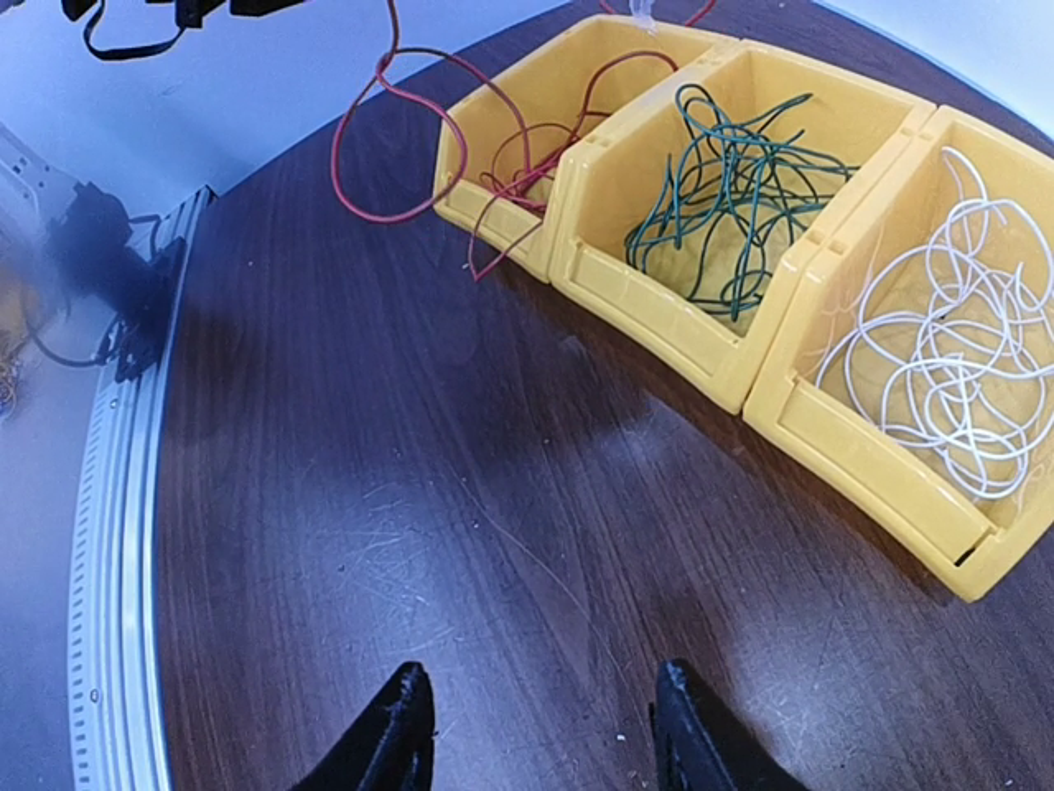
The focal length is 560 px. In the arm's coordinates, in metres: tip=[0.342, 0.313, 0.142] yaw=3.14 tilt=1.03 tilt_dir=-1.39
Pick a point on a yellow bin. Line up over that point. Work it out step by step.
Yellow bin: at (858, 119)
Going straight down, the gripper lands at: (642, 704)
Offset right in the picture: about 0.159 m
Offset up in the picture: about 0.239 m
Picture right, in the arm's axes = (cos(yaw), sin(yaw)) = (cos(3.14), sin(3.14)) = (-1.000, 0.002)
Picture up, in the arm's axes = (-sin(yaw), cos(yaw)) = (-0.002, -1.000)
Move = offset right * picture right + offset up * picture up = 0.159 * (-1.000, 0.002) + 0.239 * (-0.002, -1.000) = (-0.159, -0.239) m
Goal = tip + move = (0.342, 0.313) + (-0.159, -0.239) = (0.183, 0.074) m
Distance to move = sqrt((-0.159)^2 + (-0.239)^2) = 0.287 m
Lined up before the move (within 0.02 m)? 0.287 >= 0.02, so no
